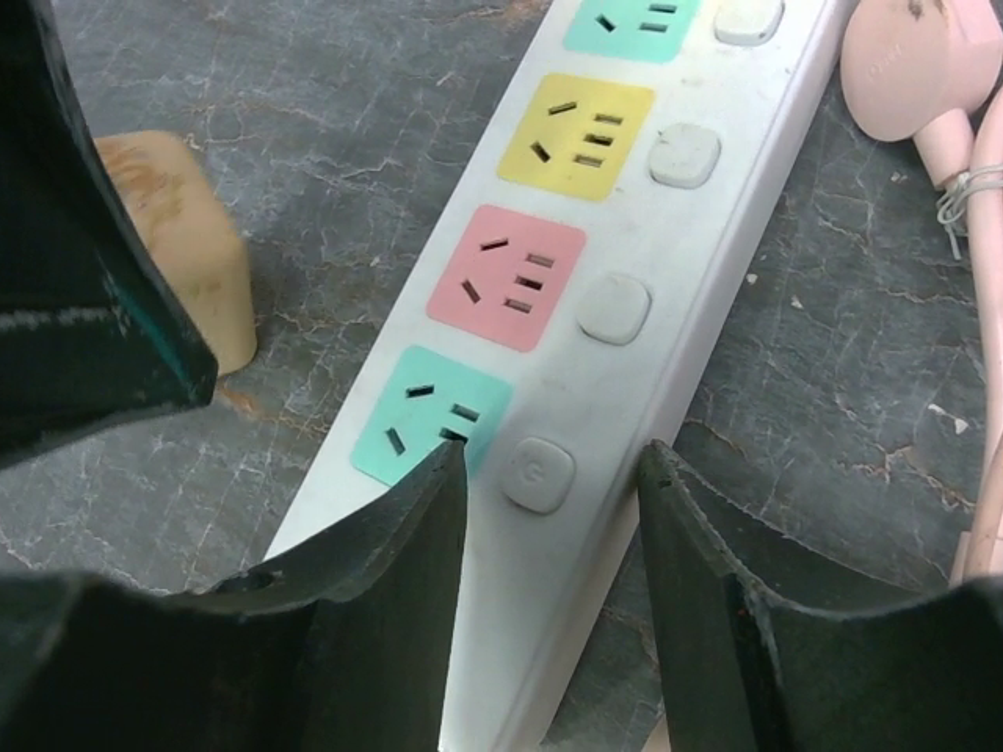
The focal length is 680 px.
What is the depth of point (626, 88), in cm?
17.4
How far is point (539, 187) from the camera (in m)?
0.17
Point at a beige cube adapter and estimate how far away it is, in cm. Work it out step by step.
Pixel: (177, 212)
Edges: (132, 134), (254, 351)
Size in pixels = √((254 - 132)² + (351 - 134)²) = 249 px
True size ≈ 7.2 cm
Distance = focal length · true size / size in pixels = 680 · 7.2 / 249 = 19.7 cm
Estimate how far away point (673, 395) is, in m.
0.15
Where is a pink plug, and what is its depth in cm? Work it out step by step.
Pixel: (925, 46)
Edges: (841, 54), (984, 101)
Size in pixels = √((984 - 841)² + (101 - 54)²) = 151 px
True size ≈ 3.6 cm
Distance = focal length · true size / size in pixels = 680 · 3.6 / 151 = 16.2 cm
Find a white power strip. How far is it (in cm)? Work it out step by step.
Pixel: (541, 353)
Edges: (413, 272), (691, 394)
Size in pixels = √((691 - 413)² + (394 - 272)²) = 304 px
True size ≈ 7.7 cm
Distance = focal length · true size / size in pixels = 680 · 7.7 / 304 = 17.2 cm
